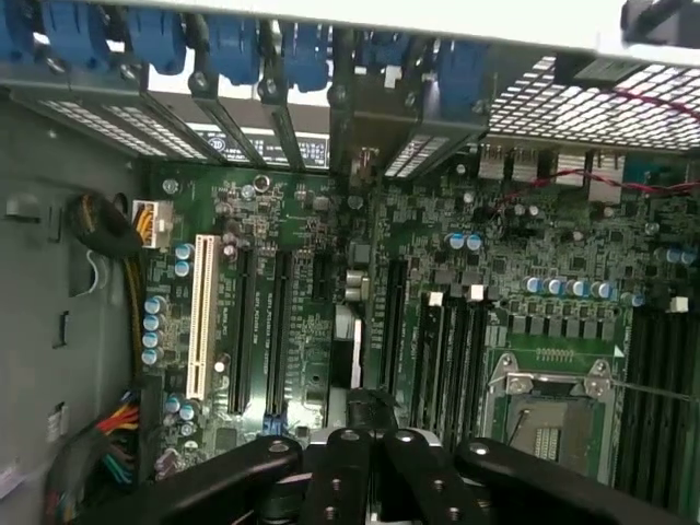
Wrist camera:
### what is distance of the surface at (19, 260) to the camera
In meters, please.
About 0.148 m.

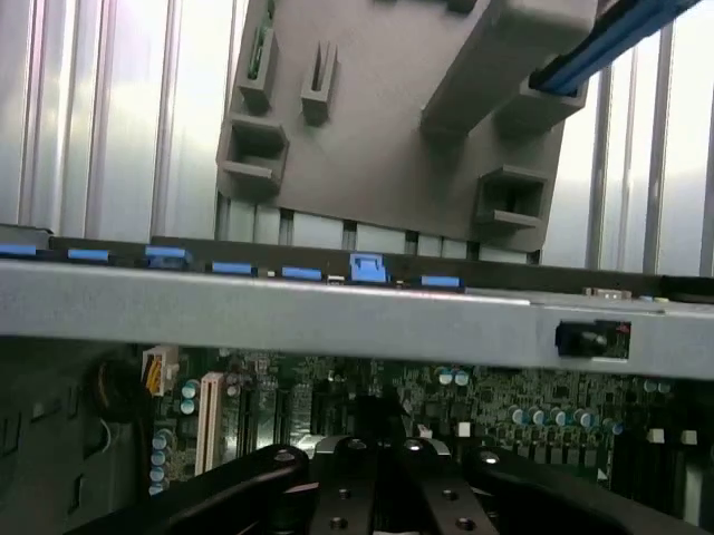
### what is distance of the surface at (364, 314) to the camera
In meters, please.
About 0.106 m.

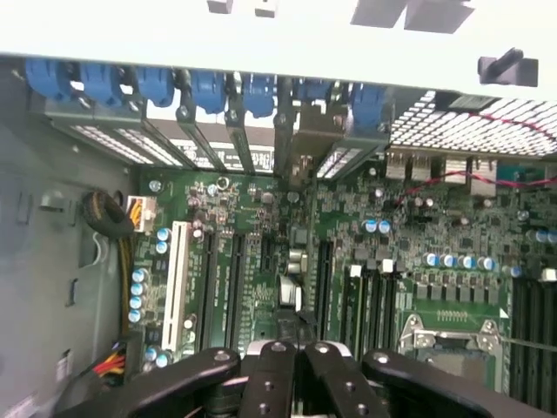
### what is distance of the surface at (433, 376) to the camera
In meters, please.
About 0.091 m.

